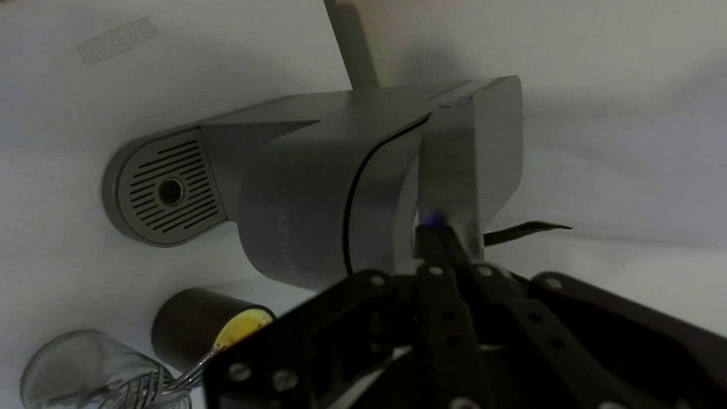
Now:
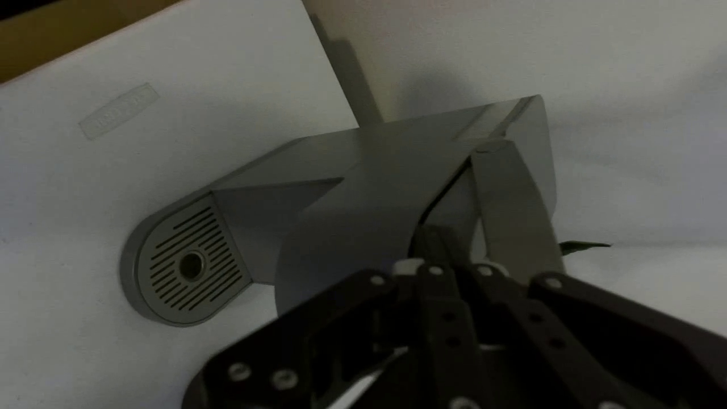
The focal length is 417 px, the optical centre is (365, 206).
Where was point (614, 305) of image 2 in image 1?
on the gripper
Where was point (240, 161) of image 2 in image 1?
[229, 104]
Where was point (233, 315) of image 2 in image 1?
[206, 246]
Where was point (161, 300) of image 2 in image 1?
[138, 217]
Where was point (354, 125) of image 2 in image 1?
[348, 87]
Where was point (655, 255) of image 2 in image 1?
[619, 251]
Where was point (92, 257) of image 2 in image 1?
[80, 170]
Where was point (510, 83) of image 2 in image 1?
[504, 67]
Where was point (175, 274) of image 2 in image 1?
[154, 195]
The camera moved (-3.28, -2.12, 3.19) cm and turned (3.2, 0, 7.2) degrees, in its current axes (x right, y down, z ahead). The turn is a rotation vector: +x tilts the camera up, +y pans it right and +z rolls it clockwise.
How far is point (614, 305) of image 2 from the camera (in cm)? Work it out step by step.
Match in image 1: it moves with the camera, so can't triangulate
Depth by eye: about 11.0 cm
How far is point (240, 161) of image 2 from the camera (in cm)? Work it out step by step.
Match in image 1: (229, 104)
Lens distortion: small
With the camera's turn undone = (229, 104) rotated by (-3.2, 0, -7.2) degrees = (220, 146)
Shift in x = 220 - 240 = -20 px
Pixels from centre = 220 - 365 = -145 px
Depth = (focal length * move right - pixels from centre * move ahead) / shift = (417 * (-3.28) - (-145) * 3.19) / (-20) = (-1367.76 - (-462.55)) / (-20) = -905.21 / (-20) = 45.3 cm
